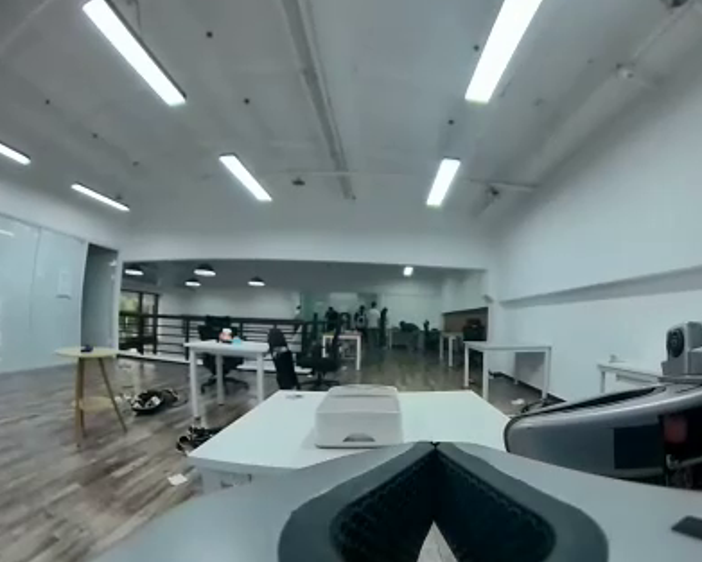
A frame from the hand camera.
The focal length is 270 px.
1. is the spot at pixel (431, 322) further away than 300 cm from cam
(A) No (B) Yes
B
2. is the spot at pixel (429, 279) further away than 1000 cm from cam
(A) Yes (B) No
B
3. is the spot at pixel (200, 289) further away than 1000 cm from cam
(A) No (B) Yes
A
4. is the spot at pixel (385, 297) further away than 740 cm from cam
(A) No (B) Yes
A
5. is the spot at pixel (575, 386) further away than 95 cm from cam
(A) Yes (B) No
A
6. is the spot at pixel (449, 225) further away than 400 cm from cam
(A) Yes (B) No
A
